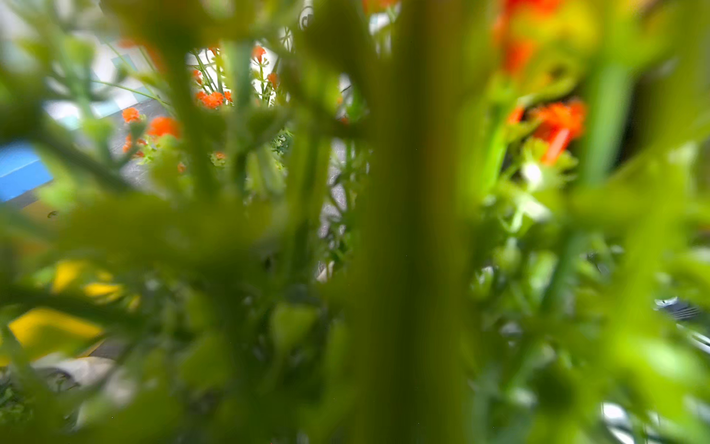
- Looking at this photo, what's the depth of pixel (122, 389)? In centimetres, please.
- 6.6 centimetres
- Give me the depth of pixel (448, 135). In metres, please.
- 0.041 metres
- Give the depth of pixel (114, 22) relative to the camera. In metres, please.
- 0.053 metres
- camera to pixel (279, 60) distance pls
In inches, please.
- 2.8 inches
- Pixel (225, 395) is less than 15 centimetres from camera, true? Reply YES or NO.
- YES
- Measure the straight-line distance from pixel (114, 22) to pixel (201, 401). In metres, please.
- 0.087 metres
